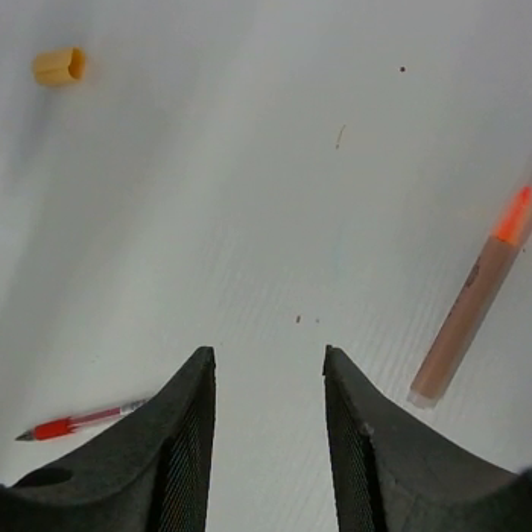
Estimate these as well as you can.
how far do I still have to push forward to be even with the short pale orange pen cap at [61, 66]
0.305 m.

The short pale orange pen cap at [61, 66] sideways from the fingers: how far?
Left by 0.148 m.

